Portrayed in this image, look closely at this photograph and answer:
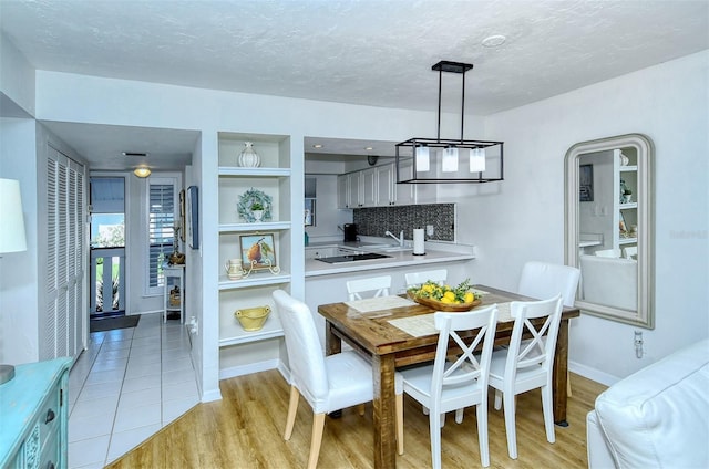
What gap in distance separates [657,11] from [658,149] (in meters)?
1.13

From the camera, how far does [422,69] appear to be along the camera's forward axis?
2.67 m

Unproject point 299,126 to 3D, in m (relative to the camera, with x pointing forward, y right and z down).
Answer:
(3.29, -0.46, -0.90)

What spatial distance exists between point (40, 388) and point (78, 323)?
288 cm

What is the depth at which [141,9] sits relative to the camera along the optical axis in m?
1.83

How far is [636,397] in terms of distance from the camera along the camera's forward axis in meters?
1.13

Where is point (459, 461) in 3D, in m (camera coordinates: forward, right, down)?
(2.22, 0.59, 1.29)

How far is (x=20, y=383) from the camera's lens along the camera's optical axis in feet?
5.01

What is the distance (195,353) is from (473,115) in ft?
11.8

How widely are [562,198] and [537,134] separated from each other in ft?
2.11

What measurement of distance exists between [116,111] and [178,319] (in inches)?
138

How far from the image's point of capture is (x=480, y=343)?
2.40m

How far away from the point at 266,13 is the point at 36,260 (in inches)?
83.5

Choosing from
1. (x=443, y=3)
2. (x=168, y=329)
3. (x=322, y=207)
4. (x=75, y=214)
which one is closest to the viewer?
(x=443, y=3)

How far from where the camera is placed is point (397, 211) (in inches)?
226

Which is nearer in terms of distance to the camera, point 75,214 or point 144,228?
point 75,214

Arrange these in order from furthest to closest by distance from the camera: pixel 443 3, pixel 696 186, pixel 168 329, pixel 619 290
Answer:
1. pixel 168 329
2. pixel 619 290
3. pixel 696 186
4. pixel 443 3

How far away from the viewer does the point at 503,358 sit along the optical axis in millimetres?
2525

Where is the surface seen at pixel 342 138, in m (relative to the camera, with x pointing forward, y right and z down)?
(3.49, -0.10, -0.85)

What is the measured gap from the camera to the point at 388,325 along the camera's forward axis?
2.29 metres

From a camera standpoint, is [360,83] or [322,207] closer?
[360,83]

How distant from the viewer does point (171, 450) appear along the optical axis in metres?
2.36
